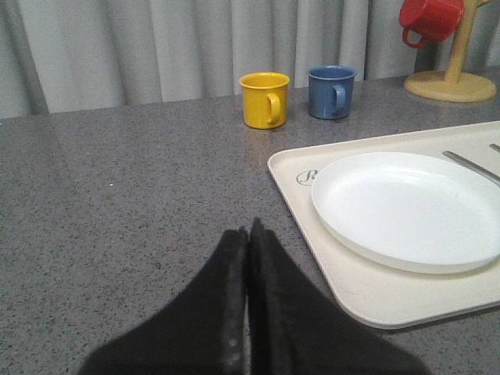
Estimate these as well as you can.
- In the camera's frame, with x right, y down, z forward, what is the (x, y, z) position of the wooden mug tree in m?
= (0.364, -0.153, 0.700)
